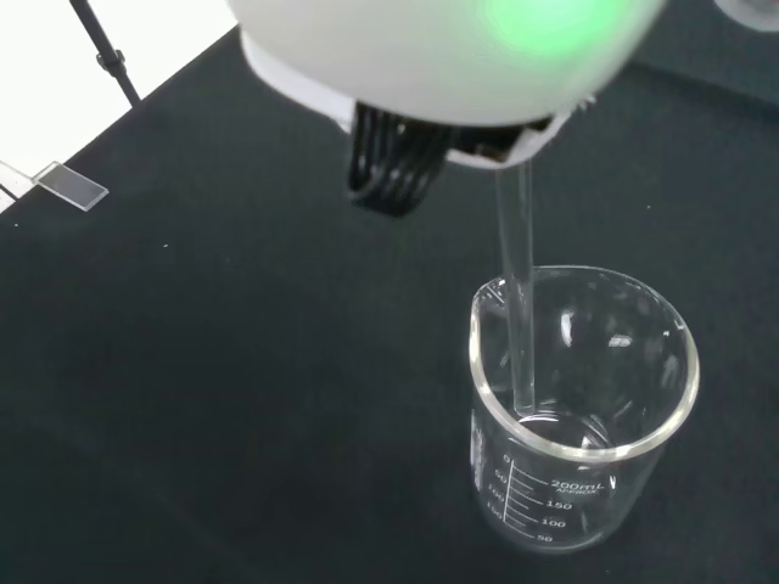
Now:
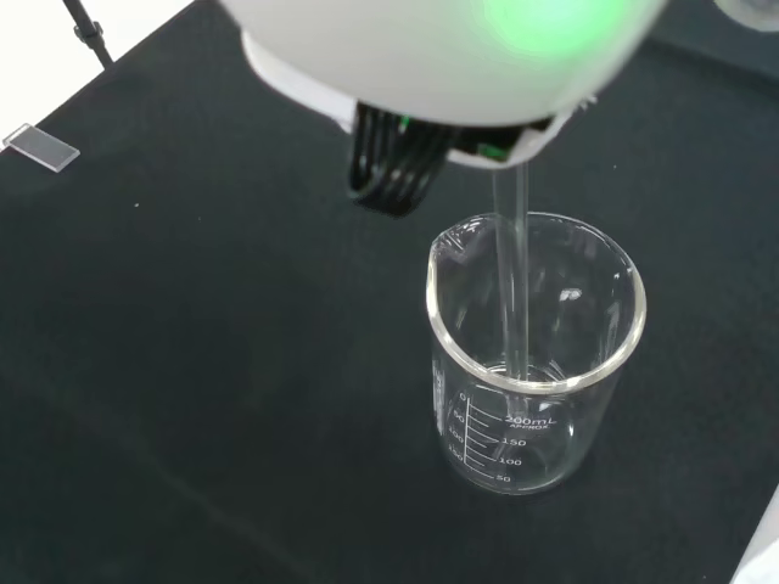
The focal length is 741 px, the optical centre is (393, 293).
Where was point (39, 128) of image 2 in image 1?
[68, 166]
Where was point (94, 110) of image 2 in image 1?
[122, 148]
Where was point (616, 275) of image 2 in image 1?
[666, 333]
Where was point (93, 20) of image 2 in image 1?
[115, 48]
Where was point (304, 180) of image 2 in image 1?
[333, 220]
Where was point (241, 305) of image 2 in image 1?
[270, 349]
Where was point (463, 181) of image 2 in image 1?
[494, 222]
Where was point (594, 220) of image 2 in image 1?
[630, 263]
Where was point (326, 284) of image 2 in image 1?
[356, 327]
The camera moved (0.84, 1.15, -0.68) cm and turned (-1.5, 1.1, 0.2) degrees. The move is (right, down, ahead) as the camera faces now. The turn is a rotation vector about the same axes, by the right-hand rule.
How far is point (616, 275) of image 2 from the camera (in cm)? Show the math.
Same point in image 1: (666, 333)
Lens distortion: small
Without the rotation = (666, 333) rotated by (1.5, -1.1, -0.2) degrees = (650, 312)
Parallax in y = 312 - 275 = 37 px
Pixels from centre = 312 - 293 = 19 px
Depth = (focal length * move down - pixels from centre * move ahead) / parallax = (741 * 1.15 - 19 * (-0.68)) / 37 = (852.15 - (-12.92)) / 37 = 865.07 / 37 = 23.4 cm
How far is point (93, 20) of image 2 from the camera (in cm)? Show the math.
Same point in image 1: (115, 48)
Lens distortion: small
Without the rotation = (115, 48) rotated by (1.5, -1.1, -0.2) degrees = (95, 25)
Parallax in y = 25 - 20 = 5 px, too small to triangulate
Depth ≈ 106.5 cm
